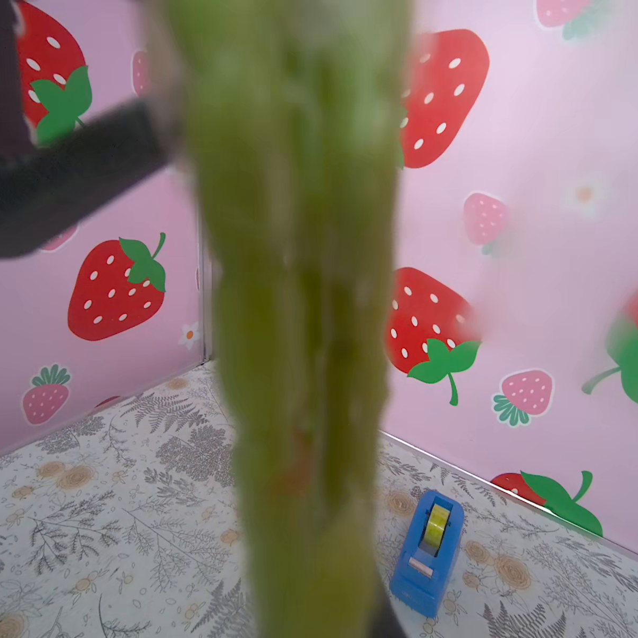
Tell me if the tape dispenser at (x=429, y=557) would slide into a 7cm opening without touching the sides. yes
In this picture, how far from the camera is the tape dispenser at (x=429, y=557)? The distance between the lens and the tape dispenser at (x=429, y=557) is 394mm.
